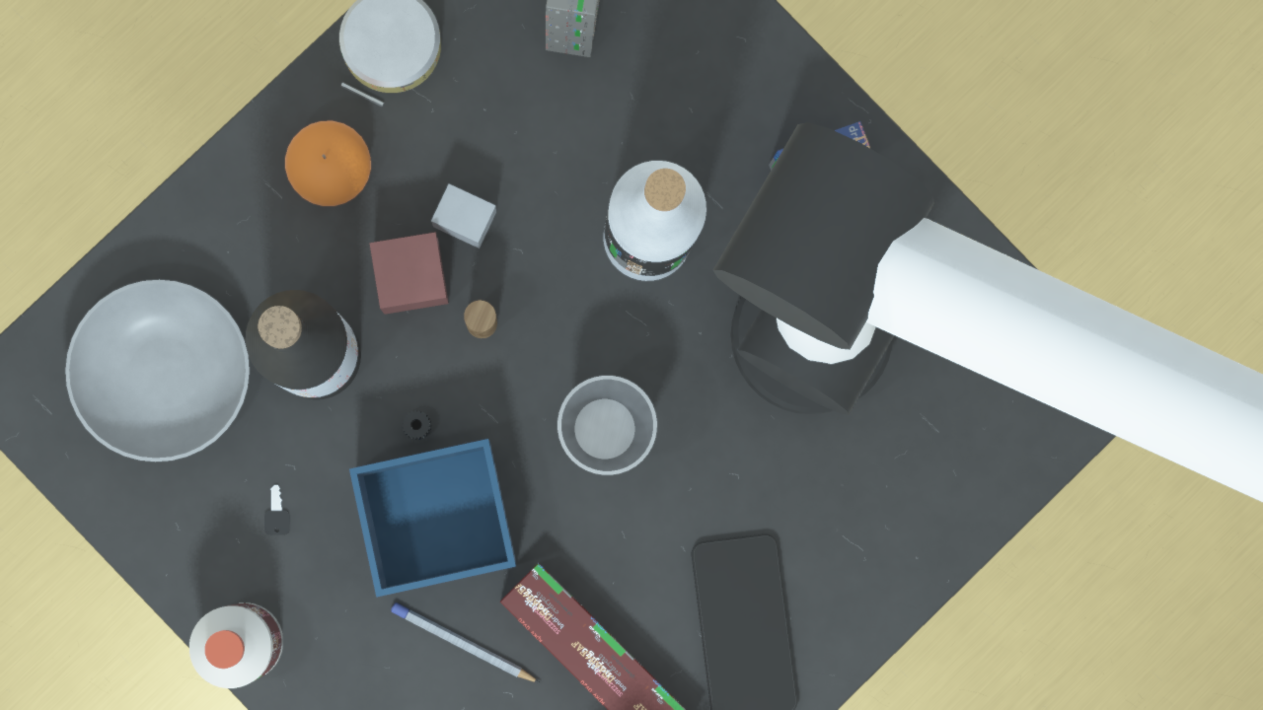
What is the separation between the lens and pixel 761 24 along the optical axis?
2.114 m

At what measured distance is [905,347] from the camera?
209.9 centimetres

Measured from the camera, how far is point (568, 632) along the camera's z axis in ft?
6.670

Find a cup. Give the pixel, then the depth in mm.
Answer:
(607,425), 2080 mm

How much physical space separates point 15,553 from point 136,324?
968mm

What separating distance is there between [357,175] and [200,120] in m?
1.003

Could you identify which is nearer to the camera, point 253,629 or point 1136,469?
point 253,629

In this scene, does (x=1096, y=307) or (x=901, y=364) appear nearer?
(x=1096, y=307)

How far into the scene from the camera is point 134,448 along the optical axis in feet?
6.695

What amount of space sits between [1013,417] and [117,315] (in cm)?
76.7

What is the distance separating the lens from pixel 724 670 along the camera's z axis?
206.5 cm

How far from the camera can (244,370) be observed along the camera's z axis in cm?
204.2

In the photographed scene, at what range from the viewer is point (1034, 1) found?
3.035m

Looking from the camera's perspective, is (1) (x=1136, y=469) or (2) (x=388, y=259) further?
(1) (x=1136, y=469)

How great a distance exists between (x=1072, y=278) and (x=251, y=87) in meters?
1.036

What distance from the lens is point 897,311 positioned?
1.585 meters

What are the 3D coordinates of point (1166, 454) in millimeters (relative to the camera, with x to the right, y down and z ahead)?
(359, 67, 1639)

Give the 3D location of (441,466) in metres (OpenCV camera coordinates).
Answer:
(-0.161, 0.095, 2.073)
